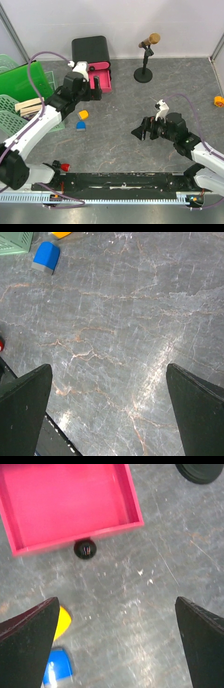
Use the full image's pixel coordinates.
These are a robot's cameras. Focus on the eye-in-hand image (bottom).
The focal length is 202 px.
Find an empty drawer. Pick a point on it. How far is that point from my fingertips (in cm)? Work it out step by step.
Where the fingertips would meet: at (117, 602), depth ≈ 14.9 cm
Empty drawer: at (63, 501), depth ≈ 27.9 cm
Ahead = object depth − fingertip depth = 27.9 − 14.9 = 13.0 cm
Right of the fingertips ≈ -7.6 cm
Down from the fingertips ≈ -12.3 cm
Distance = √(ahead² + right² + down²) = √(13.0² + (-7.6)² + (-12.3)²) = 19.4 cm
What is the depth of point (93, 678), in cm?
32.5
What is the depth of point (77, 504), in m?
0.283
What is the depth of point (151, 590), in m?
0.364
